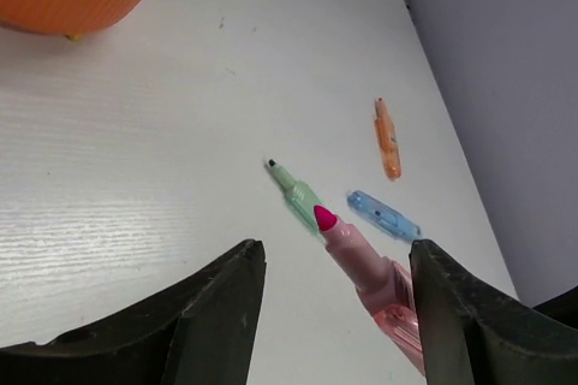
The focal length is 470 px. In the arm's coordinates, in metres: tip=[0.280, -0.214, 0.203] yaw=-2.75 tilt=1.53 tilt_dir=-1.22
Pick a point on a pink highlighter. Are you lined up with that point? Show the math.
Pink highlighter: pixel (383, 283)
Spot straight below the gripper: (89, 369)
Offset right in the picture ≈ 0.006 m
Offset up in the picture ≈ -0.014 m, ignoring height (the point only appears above the landing spot because of the viewpoint)
Picture right, in the arm's axes = (cos(yaw), sin(yaw)) = (cos(-2.75), sin(-2.75)) = (-0.924, -0.382)
Picture up, in the arm's axes = (-sin(yaw), cos(yaw)) = (0.382, -0.924)
Move = offset right × picture right + offset up × picture up = 0.006 × (-0.924, -0.382) + (-0.014) × (0.382, -0.924) = (-0.011, 0.011) m
Target = tip + move = (0.280, -0.214) + (-0.011, 0.011) = (0.269, -0.203) m
Distance to move = √((-0.011)² + 0.011²) = 0.016 m
Lined up (within 0.02 m)? 0.016 < 0.02, so yes
